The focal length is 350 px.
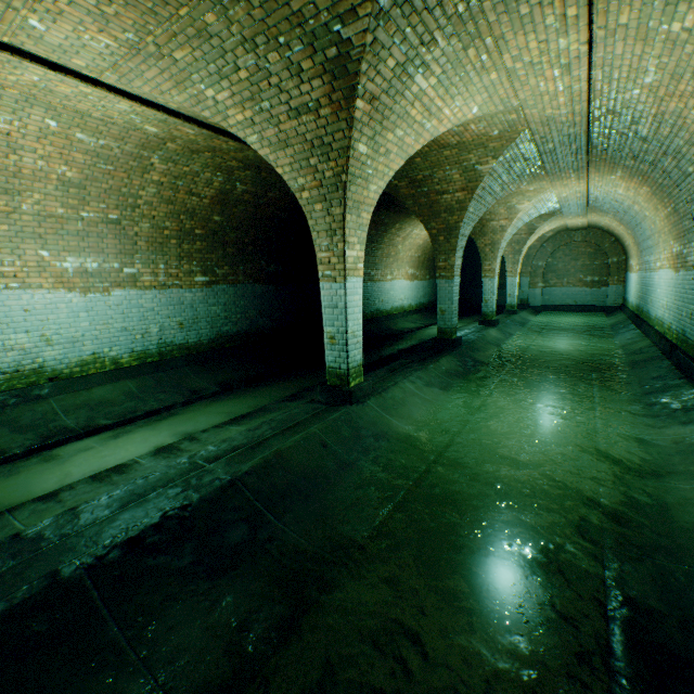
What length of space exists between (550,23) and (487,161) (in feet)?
12.3

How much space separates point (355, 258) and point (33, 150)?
5.09 m

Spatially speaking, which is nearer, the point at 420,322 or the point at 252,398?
the point at 252,398

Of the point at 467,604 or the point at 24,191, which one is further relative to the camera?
the point at 24,191

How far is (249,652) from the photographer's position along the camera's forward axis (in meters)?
2.07

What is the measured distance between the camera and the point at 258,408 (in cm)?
624

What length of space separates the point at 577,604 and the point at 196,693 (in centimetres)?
249

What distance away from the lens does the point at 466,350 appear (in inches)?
367

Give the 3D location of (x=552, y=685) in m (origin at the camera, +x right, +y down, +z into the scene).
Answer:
(1.16, 1.91, 1.96)

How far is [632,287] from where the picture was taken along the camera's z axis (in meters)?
15.1

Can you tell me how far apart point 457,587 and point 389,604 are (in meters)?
0.54

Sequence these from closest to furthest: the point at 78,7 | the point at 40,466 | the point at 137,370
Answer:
the point at 78,7 < the point at 40,466 < the point at 137,370

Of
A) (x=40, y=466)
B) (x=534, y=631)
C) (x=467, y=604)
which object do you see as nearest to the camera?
(x=534, y=631)

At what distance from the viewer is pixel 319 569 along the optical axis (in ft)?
8.68

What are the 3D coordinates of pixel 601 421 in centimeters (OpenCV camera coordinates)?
(378, 110, 516)

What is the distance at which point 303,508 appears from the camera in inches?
129

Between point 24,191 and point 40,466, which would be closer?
point 40,466

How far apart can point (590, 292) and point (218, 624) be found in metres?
23.4

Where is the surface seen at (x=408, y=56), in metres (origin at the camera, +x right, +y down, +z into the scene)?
(0.64, -3.04, 3.64)

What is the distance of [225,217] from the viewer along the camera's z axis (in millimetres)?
8453

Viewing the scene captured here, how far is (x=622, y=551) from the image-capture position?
2719 mm

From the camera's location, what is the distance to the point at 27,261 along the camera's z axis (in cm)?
584

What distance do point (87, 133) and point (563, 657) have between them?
8092 millimetres
